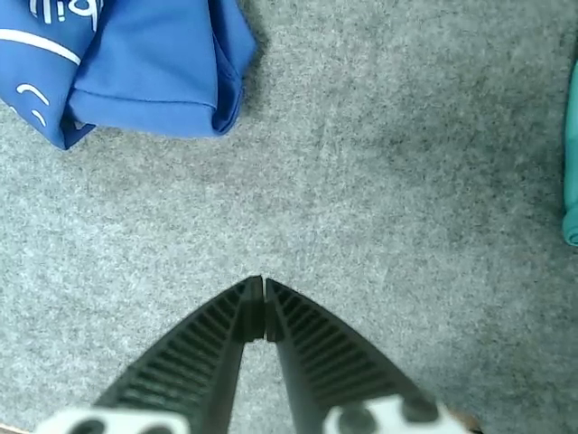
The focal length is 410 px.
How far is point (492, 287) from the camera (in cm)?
23.5
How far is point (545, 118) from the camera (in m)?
0.221
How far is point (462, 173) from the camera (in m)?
0.230
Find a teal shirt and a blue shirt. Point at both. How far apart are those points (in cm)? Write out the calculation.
Teal shirt: pixel (571, 172), depth ≈ 21.5 cm
Blue shirt: pixel (144, 63), depth ≈ 19.5 cm
Offset across the image ≈ 22.3 cm
Depth offset = 21.5 - 19.5 = 2.0 cm
Straight-line distance = sqrt(offset across the image^2 + depth offset^2) = sqrt(22.3^2 + 2.0^2) = 22.4 cm
